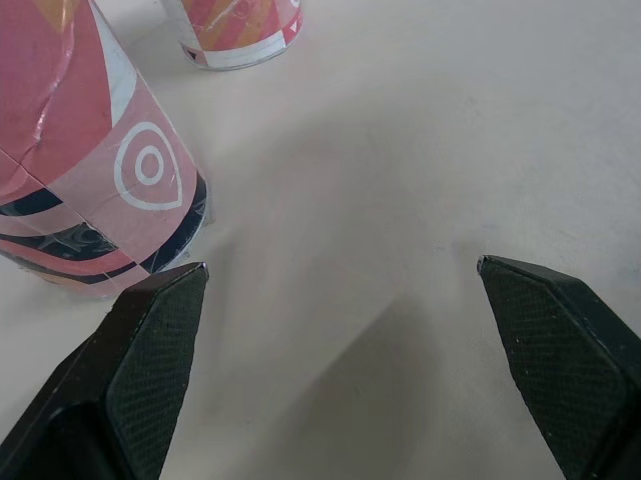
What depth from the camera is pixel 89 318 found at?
0.432 ft

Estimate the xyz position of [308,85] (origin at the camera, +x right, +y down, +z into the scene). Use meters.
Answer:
(-0.006, -0.072, 0.182)

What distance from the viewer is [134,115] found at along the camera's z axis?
0.338 ft

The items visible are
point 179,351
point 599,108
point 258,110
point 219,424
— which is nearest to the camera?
point 179,351

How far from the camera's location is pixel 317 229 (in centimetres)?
13.6

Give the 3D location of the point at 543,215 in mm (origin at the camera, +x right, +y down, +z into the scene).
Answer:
(71, -8, 125)

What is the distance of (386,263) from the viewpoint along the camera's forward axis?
124 mm

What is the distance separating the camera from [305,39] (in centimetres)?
20.5

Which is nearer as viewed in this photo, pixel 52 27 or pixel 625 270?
pixel 52 27

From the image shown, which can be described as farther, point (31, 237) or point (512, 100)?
point (512, 100)

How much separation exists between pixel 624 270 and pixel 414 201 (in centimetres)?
6.4

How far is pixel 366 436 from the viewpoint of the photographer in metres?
0.098

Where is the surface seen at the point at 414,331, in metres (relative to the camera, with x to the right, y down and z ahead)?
(0.026, 0.026, 0.111)

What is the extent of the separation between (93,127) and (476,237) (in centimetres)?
11.0

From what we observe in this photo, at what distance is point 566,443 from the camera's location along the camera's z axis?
67 mm

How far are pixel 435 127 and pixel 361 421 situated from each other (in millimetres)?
110

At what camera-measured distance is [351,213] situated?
0.449 feet

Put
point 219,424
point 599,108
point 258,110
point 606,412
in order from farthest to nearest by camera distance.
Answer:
point 258,110, point 599,108, point 219,424, point 606,412

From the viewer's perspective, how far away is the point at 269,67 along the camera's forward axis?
0.645 ft

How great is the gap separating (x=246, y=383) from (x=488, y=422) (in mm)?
63

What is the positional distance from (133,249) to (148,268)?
10mm

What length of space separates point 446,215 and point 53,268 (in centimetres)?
12.0
